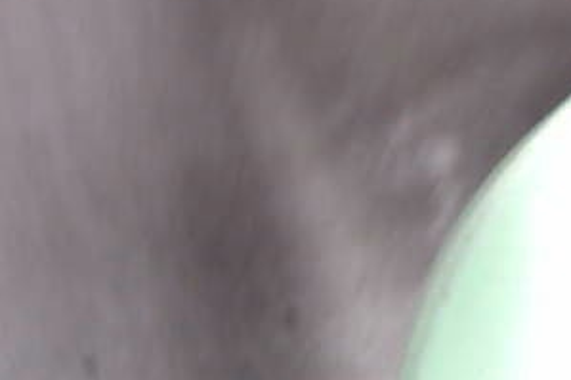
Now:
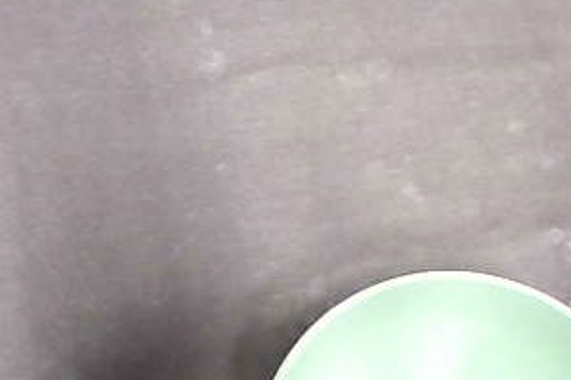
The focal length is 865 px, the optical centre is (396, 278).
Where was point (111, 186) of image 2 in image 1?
[150, 6]
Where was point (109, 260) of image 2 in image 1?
[161, 104]
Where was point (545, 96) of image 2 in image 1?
out of view
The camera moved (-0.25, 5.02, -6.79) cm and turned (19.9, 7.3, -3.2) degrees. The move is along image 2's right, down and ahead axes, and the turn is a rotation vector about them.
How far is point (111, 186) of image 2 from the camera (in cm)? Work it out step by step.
Match in image 1: (150, 6)
Lens distortion: small
Corrected for the turn = (150, 6) rotated by (-19.9, -7.3, 3.2) degrees = (48, 294)
Shift in y = 294 − 186 = 108 px
Pixels from centre = 294 − 278 = 16 px
Depth = (focal length × move down − pixels from centre × move ahead) / shift = (865 × 5.02 − 16 × (-6.79)) / 108 = (4342.3 − (-108.64)) / 108 = 4450.94 / 108 = 41.2 cm
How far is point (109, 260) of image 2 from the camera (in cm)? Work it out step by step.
Match in image 1: (161, 104)
Lens distortion: small
Corrected for the turn = (161, 104) rotated by (-19.9, -7.3, 3.2) degrees = (42, 390)
Shift in y = 390 − 260 = 130 px
Pixels from centre = 390 − 278 = 112 px
Depth = (focal length × move down − pixels from centre × move ahead) / shift = (865 × 5.02 − 112 × (-6.79)) / 130 = (4342.3 − (-760.48)) / 130 = 5102.78 / 130 = 39.3 cm
